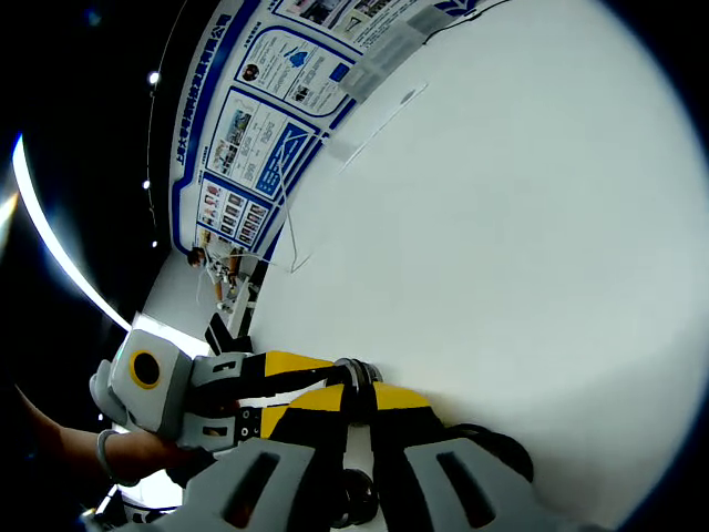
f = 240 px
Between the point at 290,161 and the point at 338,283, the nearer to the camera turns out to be the point at 338,283.
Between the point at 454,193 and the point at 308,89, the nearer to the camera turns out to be the point at 454,193.
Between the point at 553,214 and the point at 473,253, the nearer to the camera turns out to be the point at 553,214.
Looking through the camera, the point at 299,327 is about 282 mm away.
